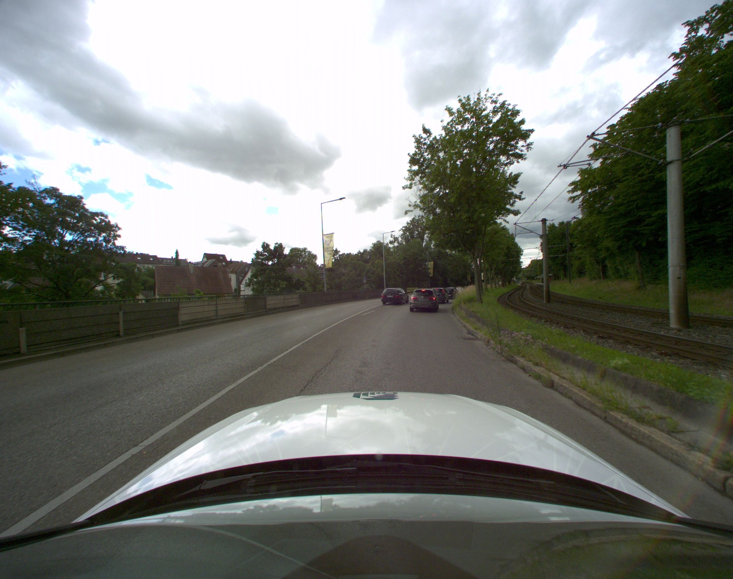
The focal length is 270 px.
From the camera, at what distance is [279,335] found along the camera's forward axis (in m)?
9.05

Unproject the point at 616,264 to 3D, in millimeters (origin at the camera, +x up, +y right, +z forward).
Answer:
(2529, 26527, 29779)

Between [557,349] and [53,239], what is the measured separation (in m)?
22.0

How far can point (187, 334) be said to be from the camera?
30.0ft

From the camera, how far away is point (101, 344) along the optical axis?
6.94 m

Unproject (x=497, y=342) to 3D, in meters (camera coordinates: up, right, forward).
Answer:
(-1.29, 3.02, 6.61)

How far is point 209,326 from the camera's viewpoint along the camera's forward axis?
10901 millimetres

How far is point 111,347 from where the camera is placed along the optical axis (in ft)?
23.2

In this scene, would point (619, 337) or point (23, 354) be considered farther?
point (619, 337)

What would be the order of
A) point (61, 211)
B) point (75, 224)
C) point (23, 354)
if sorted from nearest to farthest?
point (23, 354), point (61, 211), point (75, 224)

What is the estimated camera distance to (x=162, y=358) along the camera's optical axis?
241 inches

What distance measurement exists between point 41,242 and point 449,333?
60.5 ft

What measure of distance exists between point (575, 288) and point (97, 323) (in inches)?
1706

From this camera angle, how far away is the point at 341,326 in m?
11.2

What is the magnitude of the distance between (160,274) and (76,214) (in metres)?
36.9

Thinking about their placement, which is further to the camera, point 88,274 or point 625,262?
point 625,262

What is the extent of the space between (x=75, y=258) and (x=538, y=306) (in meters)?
26.3

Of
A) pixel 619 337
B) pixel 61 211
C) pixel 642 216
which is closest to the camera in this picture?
pixel 619 337

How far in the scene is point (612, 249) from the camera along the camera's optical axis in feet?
97.4

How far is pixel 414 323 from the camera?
11.9 metres

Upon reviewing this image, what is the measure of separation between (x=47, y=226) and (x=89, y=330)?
9.47 m

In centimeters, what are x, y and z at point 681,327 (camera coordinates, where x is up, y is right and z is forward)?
(-128, 1013, 897)

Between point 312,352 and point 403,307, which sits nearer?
point 312,352
